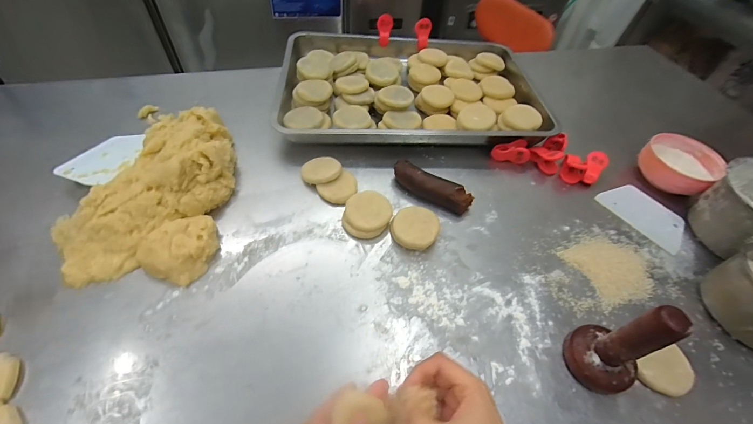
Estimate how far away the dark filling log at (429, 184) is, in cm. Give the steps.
Edge pixels: (393, 168), (472, 203)
True size ≈ 13.0 cm
Size in pixels = √((472 - 393)² + (203 - 168)²) = 86 px
Focal length ≈ 330 px
Depth = focal length × true size / size in pixels = 330 × 13.0 / 86 = 49.9 cm
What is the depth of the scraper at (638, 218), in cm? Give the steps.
Edge pixels: (598, 193), (679, 251)
True size ≈ 15.4 cm
Size in pixels = √((679 - 598)² + (251 - 193)²) = 100 px
Depth = focal length × true size / size in pixels = 330 × 15.4 / 100 = 50.8 cm
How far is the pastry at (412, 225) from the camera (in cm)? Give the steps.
Edge pixels: (389, 228), (439, 228)
True size ≈ 6.9 cm
Size in pixels = 439 - 389 = 50 px
Depth = focal length × true size / size in pixels = 330 × 6.9 / 50 = 45.5 cm
